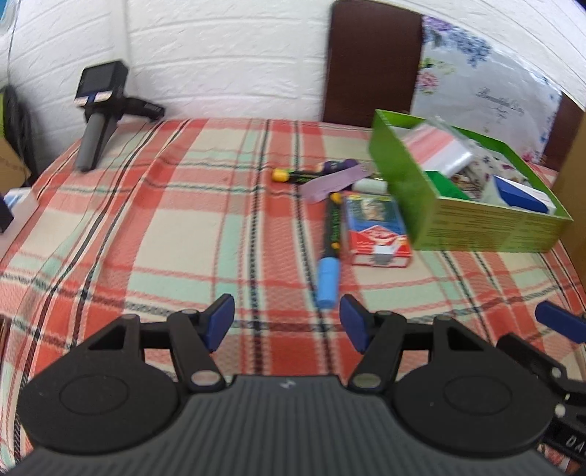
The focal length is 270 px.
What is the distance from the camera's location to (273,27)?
365 millimetres

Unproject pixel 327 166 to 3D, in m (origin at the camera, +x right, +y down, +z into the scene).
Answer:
(0.051, -0.085, 0.316)

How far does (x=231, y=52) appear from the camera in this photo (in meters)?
0.394

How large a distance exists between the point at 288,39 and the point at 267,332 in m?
0.451

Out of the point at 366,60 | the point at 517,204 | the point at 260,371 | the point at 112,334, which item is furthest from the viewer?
the point at 366,60

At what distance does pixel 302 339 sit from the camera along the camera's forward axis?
0.190 m

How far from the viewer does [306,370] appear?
0.173 metres

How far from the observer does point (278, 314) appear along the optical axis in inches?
8.02

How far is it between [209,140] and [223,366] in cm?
32.9

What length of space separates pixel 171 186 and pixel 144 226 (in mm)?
68

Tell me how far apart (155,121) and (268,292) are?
0.412 meters

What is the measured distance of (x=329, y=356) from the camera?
181mm

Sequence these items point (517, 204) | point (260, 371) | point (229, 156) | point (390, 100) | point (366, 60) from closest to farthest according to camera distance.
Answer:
point (260, 371) → point (517, 204) → point (229, 156) → point (366, 60) → point (390, 100)

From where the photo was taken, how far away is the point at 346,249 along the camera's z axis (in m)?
0.254

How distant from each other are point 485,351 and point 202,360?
83 mm

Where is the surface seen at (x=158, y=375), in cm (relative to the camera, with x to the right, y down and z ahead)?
(-3.2, 3.5, 5.8)

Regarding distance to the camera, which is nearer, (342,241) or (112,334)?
(112,334)

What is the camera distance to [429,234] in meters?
0.239

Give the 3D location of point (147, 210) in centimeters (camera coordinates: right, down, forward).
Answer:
(-15.0, -2.8, 26.9)

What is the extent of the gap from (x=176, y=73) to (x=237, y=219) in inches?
13.85

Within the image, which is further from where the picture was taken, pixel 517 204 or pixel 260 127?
pixel 260 127

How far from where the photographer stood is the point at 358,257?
0.235 metres

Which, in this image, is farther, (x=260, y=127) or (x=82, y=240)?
(x=260, y=127)
